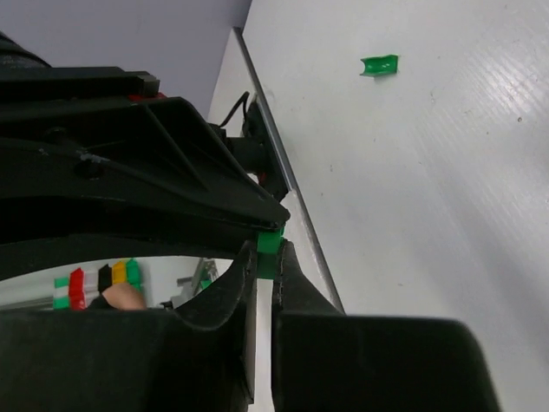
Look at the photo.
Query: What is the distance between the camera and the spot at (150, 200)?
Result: About 5 in.
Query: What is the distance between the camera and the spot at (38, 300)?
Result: About 84 in.
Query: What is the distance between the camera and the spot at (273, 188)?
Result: About 22 in.
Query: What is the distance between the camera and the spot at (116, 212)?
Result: About 6 in.
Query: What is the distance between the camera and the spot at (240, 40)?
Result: About 26 in.
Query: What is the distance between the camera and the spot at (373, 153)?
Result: About 14 in.
